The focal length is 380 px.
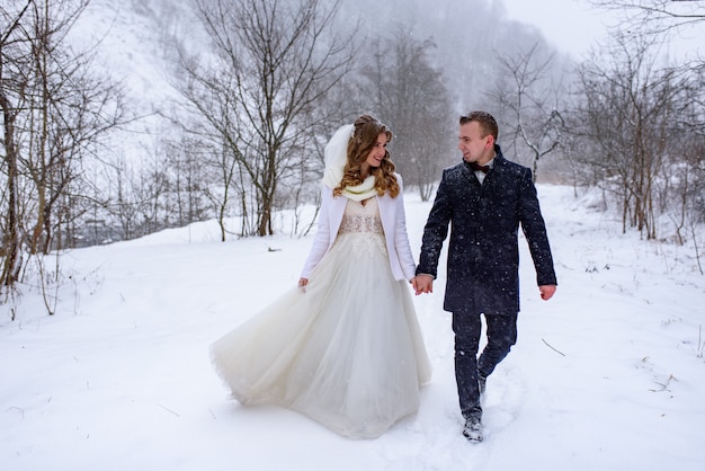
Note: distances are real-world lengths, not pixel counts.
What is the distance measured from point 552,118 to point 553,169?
69.9ft

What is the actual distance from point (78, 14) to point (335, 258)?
20.3 feet

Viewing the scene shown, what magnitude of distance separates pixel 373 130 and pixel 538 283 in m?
1.53

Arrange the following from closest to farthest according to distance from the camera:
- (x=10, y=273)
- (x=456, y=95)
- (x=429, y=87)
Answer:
(x=10, y=273) → (x=429, y=87) → (x=456, y=95)

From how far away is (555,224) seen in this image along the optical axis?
552 inches

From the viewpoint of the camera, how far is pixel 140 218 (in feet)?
59.9

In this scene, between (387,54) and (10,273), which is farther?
(387,54)

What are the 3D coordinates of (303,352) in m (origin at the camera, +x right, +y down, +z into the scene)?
(-0.35, 0.84, 2.78)

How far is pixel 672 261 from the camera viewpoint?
24.0 feet

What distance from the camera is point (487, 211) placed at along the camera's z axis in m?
2.47

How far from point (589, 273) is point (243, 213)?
897cm

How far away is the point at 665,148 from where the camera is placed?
34.4 ft

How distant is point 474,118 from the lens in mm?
2475

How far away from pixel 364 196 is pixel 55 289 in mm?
5954

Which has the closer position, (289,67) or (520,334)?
(520,334)

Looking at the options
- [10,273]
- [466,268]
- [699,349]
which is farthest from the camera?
[10,273]

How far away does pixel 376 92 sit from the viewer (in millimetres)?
28031

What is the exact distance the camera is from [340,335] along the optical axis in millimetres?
2674

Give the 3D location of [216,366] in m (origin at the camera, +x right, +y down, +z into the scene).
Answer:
(-0.96, 0.93, 2.71)

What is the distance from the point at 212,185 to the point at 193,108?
2.68 metres

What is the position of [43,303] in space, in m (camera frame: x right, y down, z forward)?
(-4.54, 1.00, 5.66)

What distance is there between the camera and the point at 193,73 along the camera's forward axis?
32.2 ft

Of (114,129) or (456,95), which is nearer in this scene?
(114,129)
